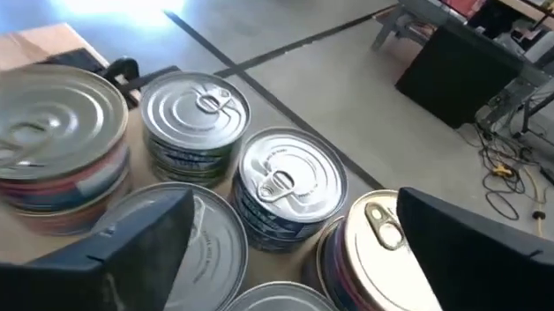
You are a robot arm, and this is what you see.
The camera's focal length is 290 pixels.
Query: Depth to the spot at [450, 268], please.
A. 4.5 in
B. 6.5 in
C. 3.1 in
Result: C
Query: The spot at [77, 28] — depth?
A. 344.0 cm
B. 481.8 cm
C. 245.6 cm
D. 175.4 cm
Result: D
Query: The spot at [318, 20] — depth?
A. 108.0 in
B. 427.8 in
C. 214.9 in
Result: A
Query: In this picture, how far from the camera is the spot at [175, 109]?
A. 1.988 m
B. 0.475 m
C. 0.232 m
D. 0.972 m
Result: C
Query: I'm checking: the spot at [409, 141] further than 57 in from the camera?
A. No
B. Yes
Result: B
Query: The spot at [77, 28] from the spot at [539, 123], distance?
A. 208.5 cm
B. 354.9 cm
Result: B
